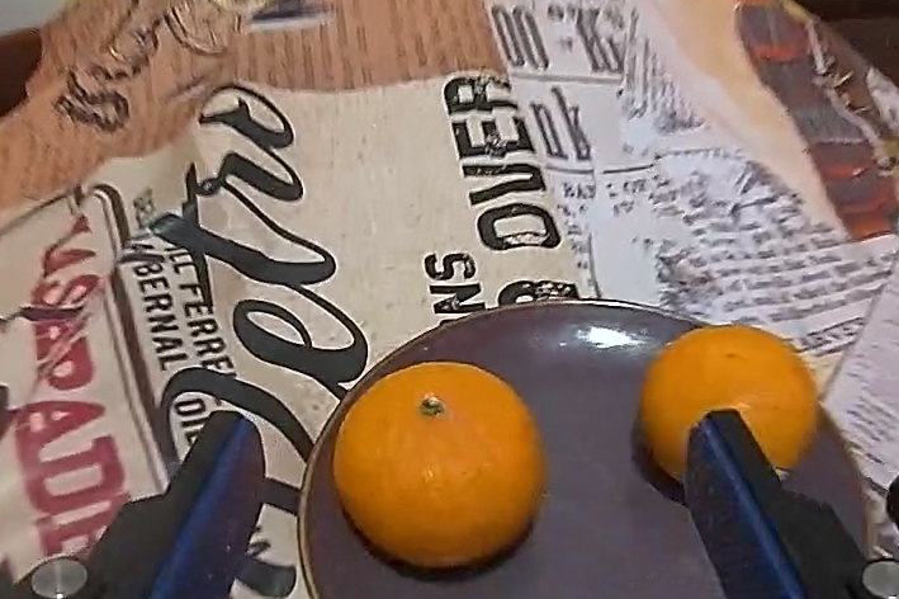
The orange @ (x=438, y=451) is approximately 6cm in width.
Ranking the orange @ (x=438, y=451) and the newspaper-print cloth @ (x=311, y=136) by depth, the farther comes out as the newspaper-print cloth.
